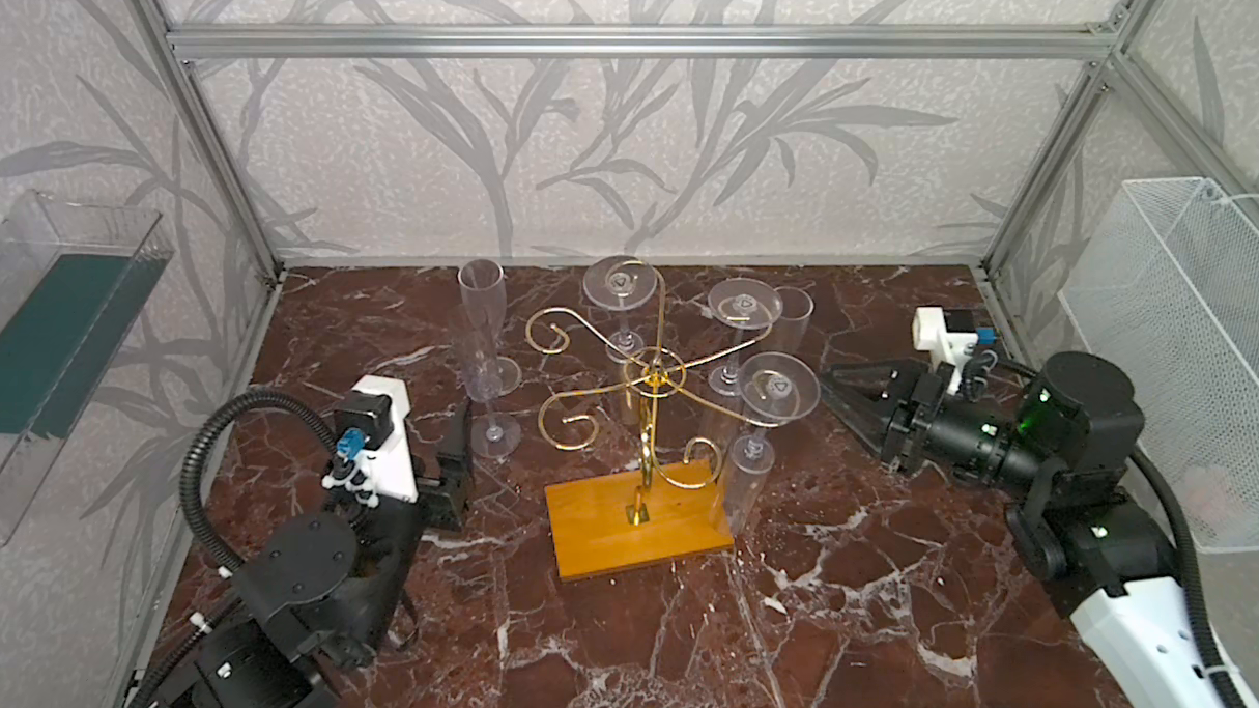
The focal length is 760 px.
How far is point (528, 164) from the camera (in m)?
1.142
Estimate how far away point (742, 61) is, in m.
1.016
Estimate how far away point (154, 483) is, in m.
0.977
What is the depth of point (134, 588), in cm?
93.2
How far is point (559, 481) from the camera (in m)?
0.985
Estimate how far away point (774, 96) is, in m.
1.057
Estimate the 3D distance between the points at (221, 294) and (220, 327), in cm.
5.0
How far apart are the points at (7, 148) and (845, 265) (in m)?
1.102
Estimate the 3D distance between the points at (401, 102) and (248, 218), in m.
0.323
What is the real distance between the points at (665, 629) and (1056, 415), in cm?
50.0
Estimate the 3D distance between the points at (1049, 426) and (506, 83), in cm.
77.6
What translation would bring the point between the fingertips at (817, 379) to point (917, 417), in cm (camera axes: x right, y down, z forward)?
5.2, 2.3, -8.8
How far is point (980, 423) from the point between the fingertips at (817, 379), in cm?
13.4
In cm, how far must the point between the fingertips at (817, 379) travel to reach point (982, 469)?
14.8
